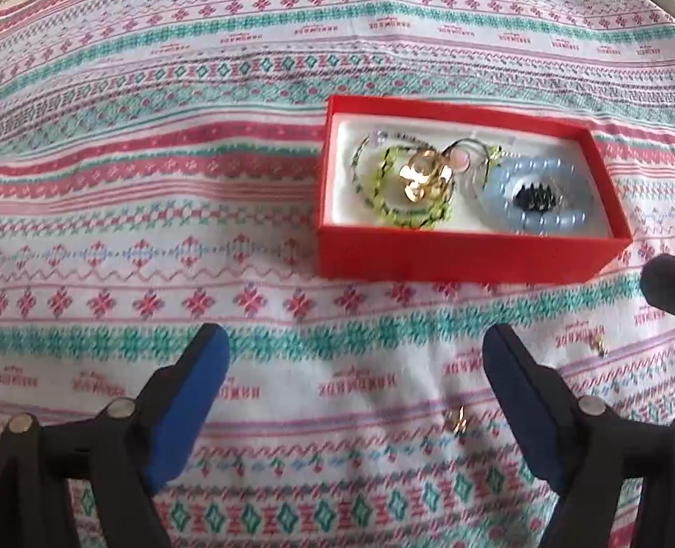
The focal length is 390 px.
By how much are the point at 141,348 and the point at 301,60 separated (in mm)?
236

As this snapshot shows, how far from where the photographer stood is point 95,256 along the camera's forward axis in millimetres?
195

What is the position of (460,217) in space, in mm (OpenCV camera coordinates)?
(66, -30, 199)

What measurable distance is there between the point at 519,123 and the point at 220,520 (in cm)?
28.4

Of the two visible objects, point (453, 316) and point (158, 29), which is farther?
point (158, 29)

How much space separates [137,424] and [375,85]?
0.270m

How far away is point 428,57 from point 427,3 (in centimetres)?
9.0

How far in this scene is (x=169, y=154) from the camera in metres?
0.234

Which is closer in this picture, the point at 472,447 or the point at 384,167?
the point at 472,447

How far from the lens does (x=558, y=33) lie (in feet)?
1.058

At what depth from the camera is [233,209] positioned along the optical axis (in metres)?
0.226

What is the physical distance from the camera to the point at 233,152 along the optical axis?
23.9cm

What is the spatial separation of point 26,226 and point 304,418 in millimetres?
220

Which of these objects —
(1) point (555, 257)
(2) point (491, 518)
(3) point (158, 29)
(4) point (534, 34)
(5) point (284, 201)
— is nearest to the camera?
(2) point (491, 518)

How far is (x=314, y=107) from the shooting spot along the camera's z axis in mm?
262

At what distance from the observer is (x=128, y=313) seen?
0.184 metres

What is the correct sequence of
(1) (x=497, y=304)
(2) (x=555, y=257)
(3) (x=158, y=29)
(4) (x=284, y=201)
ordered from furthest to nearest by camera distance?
(3) (x=158, y=29) > (4) (x=284, y=201) > (1) (x=497, y=304) > (2) (x=555, y=257)

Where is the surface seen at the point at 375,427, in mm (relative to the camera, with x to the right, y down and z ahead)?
(18, 78, 184)

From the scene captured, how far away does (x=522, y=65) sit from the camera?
31.0 centimetres

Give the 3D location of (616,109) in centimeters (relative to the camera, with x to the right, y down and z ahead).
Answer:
(28.5, -16.0, 29.0)

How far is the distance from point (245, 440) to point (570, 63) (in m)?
0.454

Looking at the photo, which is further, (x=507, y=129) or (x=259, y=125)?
(x=259, y=125)

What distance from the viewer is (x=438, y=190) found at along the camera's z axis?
201 mm
